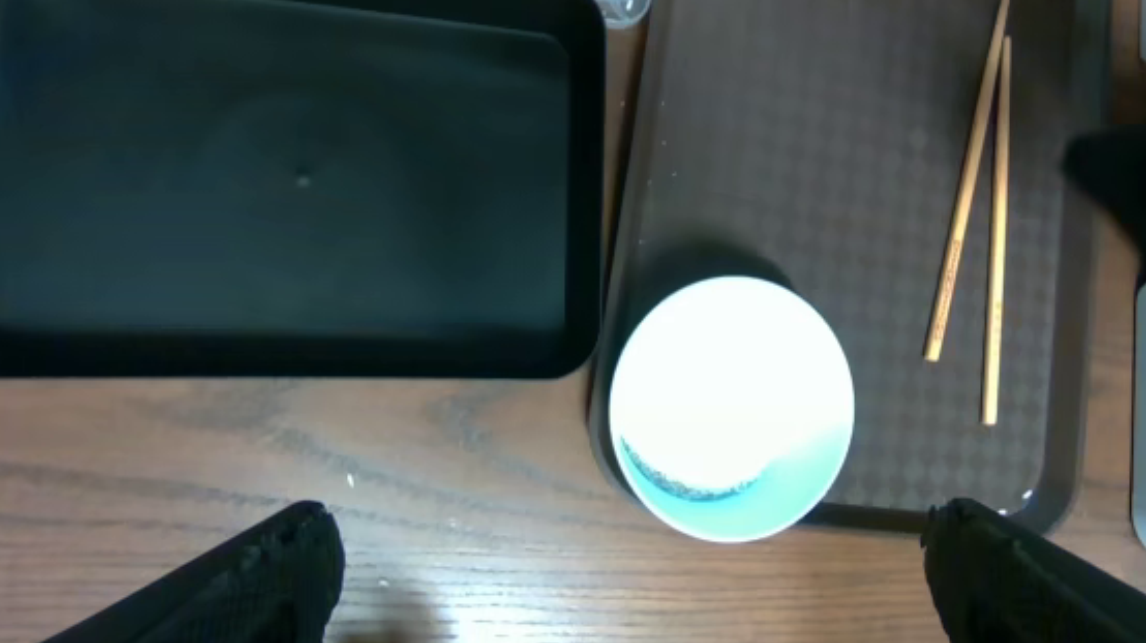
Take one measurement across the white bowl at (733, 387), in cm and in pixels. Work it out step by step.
True size: about 12.3 cm
Edges: (731, 278), (731, 540)
Size in pixels = 540 - 278 = 262 px
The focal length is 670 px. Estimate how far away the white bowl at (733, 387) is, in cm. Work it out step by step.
Depth = focal length * true size / size in pixels = 670 * 12.3 / 262 = 31.5 cm
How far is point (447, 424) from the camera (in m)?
0.317
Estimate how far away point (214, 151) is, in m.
0.300
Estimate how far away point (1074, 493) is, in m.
0.394
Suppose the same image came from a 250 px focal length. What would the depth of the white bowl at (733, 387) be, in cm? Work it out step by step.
Depth = focal length * true size / size in pixels = 250 * 12.3 / 262 = 11.7 cm
